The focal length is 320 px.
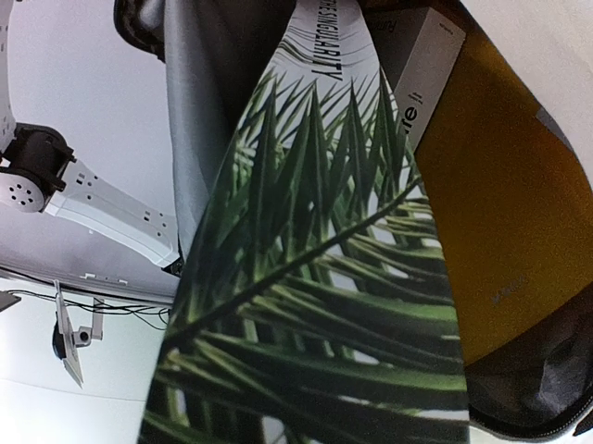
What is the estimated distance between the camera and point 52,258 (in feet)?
1.945

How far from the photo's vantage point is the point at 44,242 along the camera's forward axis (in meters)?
0.565

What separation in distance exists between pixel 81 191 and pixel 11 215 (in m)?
0.394

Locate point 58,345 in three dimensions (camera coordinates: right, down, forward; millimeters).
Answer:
(-473, 252, 503)

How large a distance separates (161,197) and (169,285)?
23.9 cm

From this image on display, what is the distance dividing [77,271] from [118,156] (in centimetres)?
30.8

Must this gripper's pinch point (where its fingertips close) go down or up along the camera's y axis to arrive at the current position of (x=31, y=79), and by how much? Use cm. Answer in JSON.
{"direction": "up", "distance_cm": 31.2}

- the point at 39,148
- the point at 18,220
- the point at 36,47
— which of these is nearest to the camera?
the point at 39,148

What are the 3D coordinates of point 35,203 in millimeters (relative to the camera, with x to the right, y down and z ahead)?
(-284, -22, 279)

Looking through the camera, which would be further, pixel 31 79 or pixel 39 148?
pixel 31 79

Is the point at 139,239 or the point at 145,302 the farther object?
the point at 145,302

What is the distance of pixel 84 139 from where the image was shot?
0.508 metres

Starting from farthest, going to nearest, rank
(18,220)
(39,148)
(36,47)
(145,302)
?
(145,302) > (18,220) > (36,47) > (39,148)

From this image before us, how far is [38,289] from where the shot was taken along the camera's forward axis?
0.617 metres

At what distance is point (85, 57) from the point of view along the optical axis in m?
0.435

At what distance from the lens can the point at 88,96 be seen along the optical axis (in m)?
0.471

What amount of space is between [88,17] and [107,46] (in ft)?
0.232

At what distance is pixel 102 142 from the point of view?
525 millimetres

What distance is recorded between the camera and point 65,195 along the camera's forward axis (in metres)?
0.302

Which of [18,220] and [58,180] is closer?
[58,180]

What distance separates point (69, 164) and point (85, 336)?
1.980 ft

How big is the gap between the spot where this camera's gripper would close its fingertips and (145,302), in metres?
0.735

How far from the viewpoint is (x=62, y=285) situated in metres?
0.602

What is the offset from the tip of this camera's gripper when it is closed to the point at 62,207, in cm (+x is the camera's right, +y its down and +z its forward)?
(-27.1, -6.9, 21.8)

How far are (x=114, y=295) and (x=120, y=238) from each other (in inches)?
15.31

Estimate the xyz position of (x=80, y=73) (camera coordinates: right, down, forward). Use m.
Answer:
(-0.375, -0.267, 0.444)
